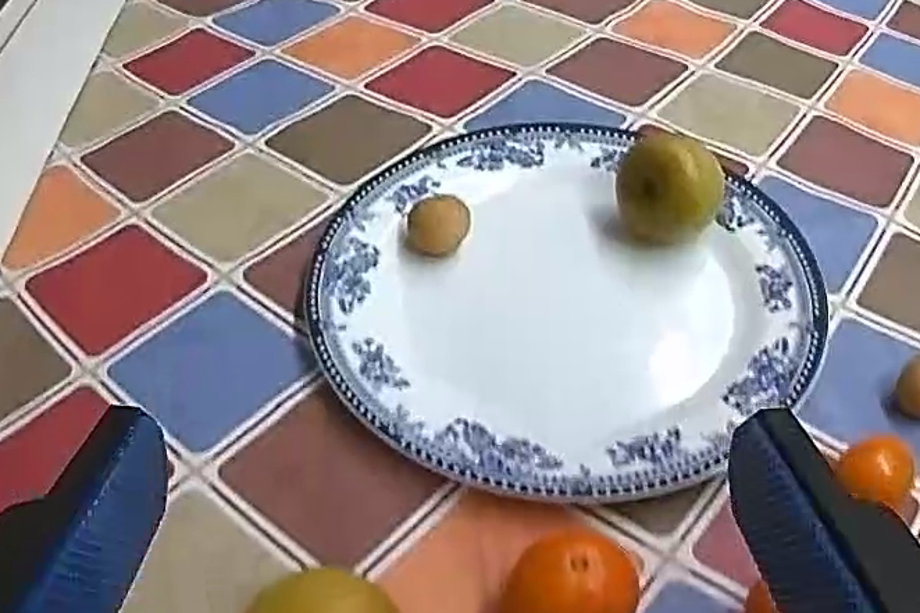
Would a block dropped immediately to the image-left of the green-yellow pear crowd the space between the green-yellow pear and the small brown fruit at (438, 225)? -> yes
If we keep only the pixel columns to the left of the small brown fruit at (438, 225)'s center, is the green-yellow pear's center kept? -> no
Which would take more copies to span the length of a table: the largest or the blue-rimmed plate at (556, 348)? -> the largest
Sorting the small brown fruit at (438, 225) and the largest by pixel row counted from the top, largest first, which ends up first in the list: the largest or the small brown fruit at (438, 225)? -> the largest
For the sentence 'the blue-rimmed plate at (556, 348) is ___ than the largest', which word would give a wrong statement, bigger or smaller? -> smaller
